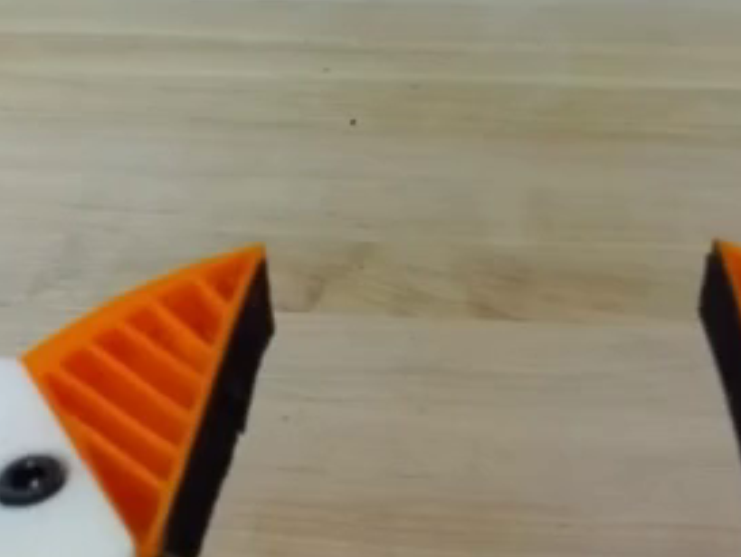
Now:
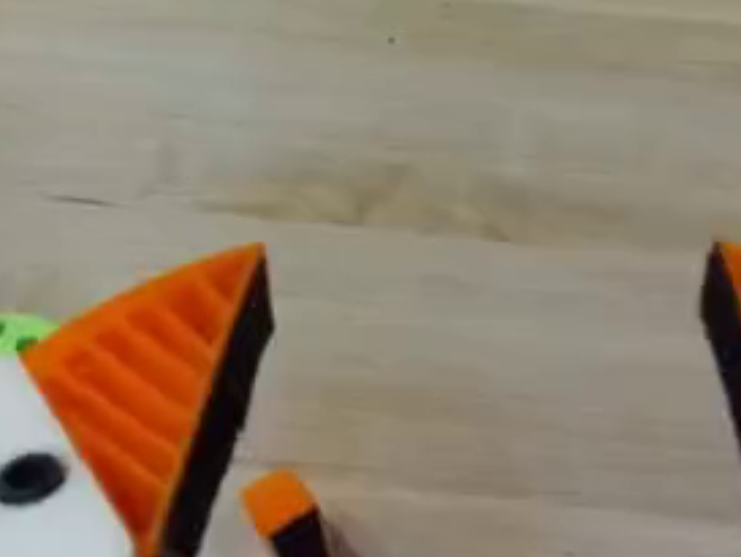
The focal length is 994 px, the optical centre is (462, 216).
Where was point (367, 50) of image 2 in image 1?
[324, 132]
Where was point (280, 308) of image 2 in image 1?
hidden
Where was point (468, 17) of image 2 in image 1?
[442, 97]
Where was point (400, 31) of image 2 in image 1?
[363, 113]
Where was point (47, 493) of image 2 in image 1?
on the gripper
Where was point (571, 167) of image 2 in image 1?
[575, 235]
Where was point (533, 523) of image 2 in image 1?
out of view
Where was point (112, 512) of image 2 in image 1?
on the gripper
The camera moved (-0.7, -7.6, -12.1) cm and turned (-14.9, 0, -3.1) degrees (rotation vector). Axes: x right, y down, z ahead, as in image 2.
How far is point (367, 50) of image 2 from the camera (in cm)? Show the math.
Match in image 1: (324, 132)
Lens distortion: small
Without the rotation = (324, 132) rotated by (14.9, 0, 3.1) degrees = (328, -148)
Parallax in y = -148 - 50 = -198 px
Pixels from centre = -148 - 216 = -364 px
Depth = (focal length · move down - pixels from centre · move ahead) / parallax = (994 · (-7.6) - (-364) · (-12.1)) / (-198) = (-7554.4 - 4404.4) / (-198) = -11958.8 / (-198) = 60.4 cm
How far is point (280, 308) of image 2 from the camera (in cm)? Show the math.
Match in image 1: hidden, so can't triangulate
Depth ≈ 49.7 cm
